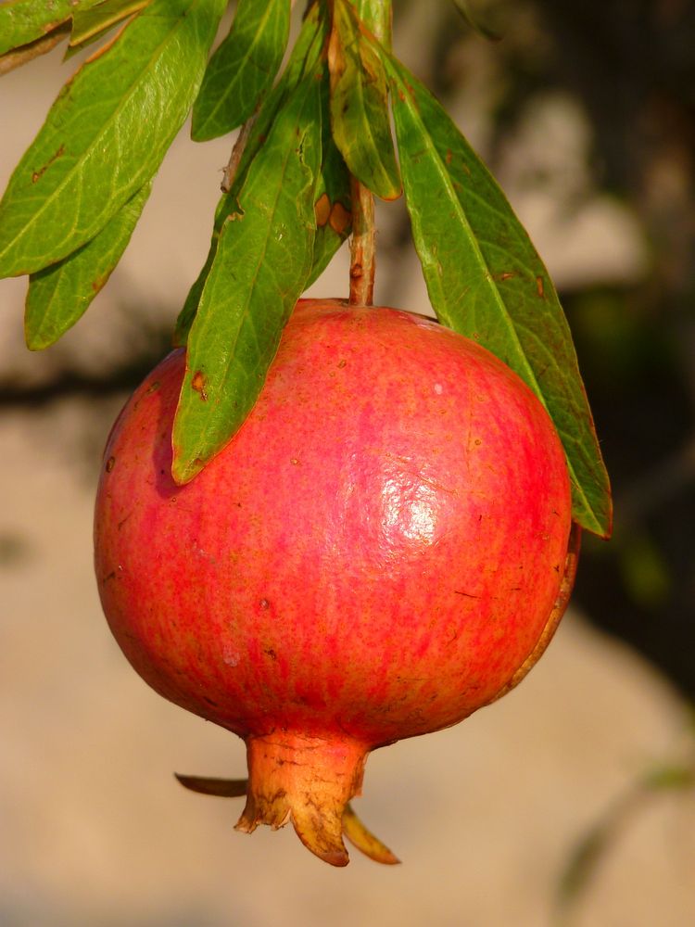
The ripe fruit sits 12.0 inches from the camera.
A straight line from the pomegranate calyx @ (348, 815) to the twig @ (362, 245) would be 4.2 inches long.
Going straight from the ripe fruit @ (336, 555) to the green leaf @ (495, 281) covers 2.7 inches.
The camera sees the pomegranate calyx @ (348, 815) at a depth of 13.8 inches.
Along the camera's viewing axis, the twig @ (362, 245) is 13.5 inches out.
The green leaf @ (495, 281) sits 13.5 inches from the camera.
